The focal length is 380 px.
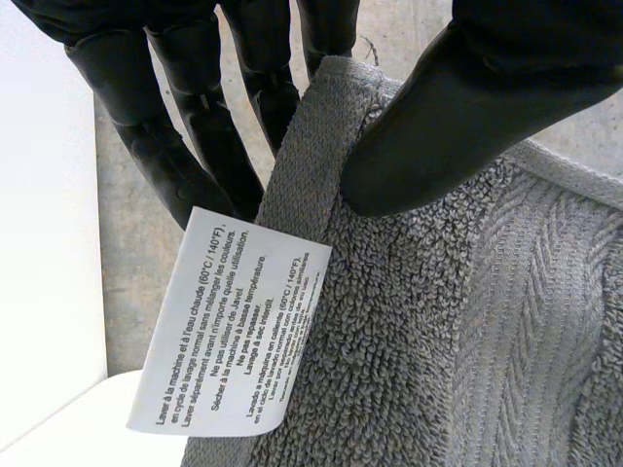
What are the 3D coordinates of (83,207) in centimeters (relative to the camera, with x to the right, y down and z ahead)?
(-35.3, -4.5, 58.4)

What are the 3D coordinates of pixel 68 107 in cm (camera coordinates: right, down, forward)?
(-36.1, -19.2, 56.0)

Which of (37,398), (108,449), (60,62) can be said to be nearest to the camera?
(108,449)

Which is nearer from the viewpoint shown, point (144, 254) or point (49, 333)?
point (49, 333)

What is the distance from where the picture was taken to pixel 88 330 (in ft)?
1.892

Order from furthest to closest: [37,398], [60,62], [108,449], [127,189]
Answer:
[127,189], [60,62], [37,398], [108,449]

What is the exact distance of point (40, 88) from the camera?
0.496 m

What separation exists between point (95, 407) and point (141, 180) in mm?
353

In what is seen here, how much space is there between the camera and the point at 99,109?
637 millimetres

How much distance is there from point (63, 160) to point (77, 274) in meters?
0.167

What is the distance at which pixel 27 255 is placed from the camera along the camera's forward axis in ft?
1.498

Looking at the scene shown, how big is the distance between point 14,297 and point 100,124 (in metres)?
0.333

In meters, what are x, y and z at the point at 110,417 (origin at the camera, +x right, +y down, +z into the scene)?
(-0.244, 0.219, 0.458)

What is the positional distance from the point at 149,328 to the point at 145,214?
0.634 feet

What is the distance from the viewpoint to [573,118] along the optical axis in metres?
0.670

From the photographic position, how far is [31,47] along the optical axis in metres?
0.485

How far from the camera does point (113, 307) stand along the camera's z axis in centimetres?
64.2

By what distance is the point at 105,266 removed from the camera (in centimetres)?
64.1

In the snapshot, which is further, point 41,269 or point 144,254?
point 144,254

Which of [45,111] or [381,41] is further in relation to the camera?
[381,41]

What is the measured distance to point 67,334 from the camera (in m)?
0.526

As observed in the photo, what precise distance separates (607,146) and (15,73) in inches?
35.70

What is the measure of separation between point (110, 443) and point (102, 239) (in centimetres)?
35.4
